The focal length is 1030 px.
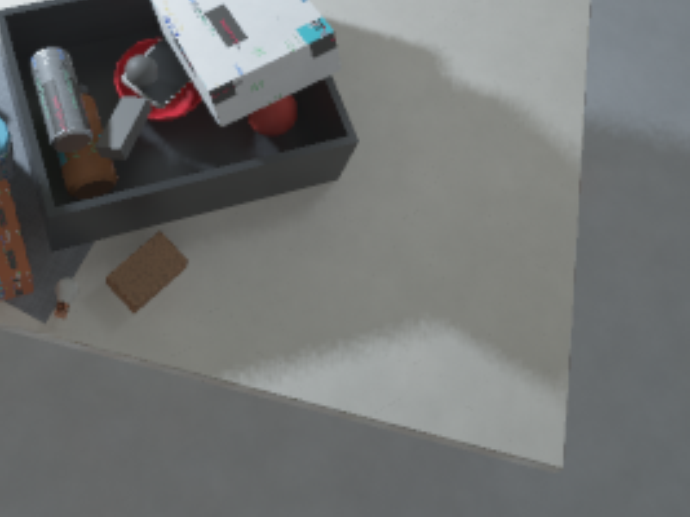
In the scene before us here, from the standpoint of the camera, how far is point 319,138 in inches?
55.90

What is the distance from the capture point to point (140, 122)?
1.300 m

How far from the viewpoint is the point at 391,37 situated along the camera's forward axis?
1525mm

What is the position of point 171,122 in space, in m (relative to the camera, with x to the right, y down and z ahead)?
(-0.234, -0.184, 1.395)

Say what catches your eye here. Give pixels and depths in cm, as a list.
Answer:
- block (122,127): 128.2 cm

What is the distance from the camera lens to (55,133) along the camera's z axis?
1.228m

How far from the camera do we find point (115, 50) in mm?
1413

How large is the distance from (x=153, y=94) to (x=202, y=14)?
0.127 m

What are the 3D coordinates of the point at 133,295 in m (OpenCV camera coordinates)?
(-0.260, 0.048, 1.272)

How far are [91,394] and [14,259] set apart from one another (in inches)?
27.56

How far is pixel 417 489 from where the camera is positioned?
195.1 centimetres

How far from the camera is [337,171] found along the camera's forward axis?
139.5 centimetres

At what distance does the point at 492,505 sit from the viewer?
197.4 cm
